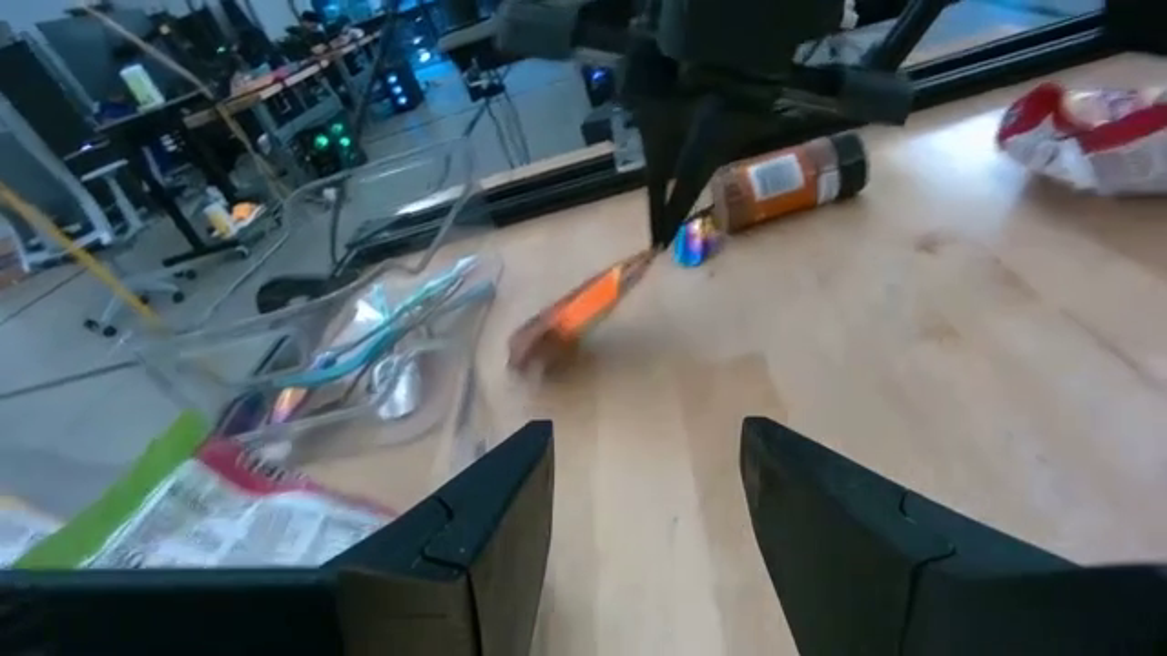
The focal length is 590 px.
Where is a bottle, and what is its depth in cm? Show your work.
Position in the image: (795, 179)
Endpoints: (714, 204), (865, 157)
Apparent size = √((865 − 714)² + (204 − 157)²) = 158 px
True size ≈ 10.5 cm
Distance from the camera = focal length × true size ÷ apparent size = 590 × 10.5 ÷ 158 = 39.2 cm
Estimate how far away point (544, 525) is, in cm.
9.3
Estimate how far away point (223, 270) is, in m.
3.54
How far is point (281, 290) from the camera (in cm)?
53.9
